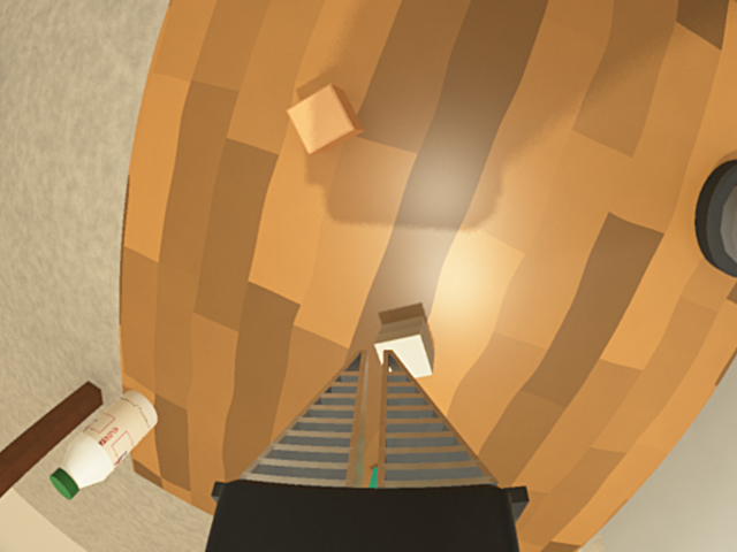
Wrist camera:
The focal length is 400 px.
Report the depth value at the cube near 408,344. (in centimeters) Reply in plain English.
The z-distance from the camera to the cube near 408,344 is 26.3 centimetres.
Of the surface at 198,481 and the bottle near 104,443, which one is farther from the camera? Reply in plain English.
Out of the bottle near 104,443 and the surface at 198,481, the one further from the camera is the surface at 198,481.
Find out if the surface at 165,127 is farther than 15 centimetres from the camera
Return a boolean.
True
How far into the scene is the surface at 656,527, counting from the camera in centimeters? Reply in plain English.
The surface at 656,527 has a depth from the camera of 43.3 centimetres.
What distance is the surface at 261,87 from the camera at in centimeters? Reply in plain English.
The surface at 261,87 sits 26.0 centimetres from the camera.
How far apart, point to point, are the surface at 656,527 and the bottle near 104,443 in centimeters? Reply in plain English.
The bottle near 104,443 lies at a distance from the surface at 656,527 of about 76.7 centimetres.
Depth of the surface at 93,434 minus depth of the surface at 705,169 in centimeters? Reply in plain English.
The surface at 93,434 is more remote from the camera than the surface at 705,169 by 10.2 centimetres.
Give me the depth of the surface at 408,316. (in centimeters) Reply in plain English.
The camera is separated from the surface at 408,316 by 29.2 centimetres.
